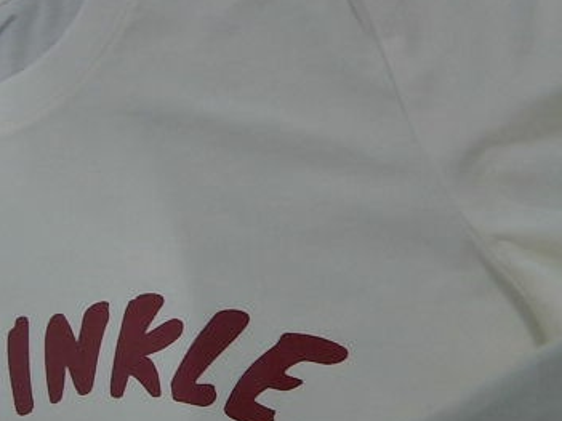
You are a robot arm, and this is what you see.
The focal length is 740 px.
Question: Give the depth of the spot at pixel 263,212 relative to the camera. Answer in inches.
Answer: 12.8

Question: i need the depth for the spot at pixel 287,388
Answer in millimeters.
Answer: 319

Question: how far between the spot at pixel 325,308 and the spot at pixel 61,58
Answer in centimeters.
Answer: 17.2

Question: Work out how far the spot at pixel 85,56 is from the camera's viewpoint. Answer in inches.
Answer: 13.6

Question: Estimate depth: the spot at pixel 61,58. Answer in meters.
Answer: 0.348

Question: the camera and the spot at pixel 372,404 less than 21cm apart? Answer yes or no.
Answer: No

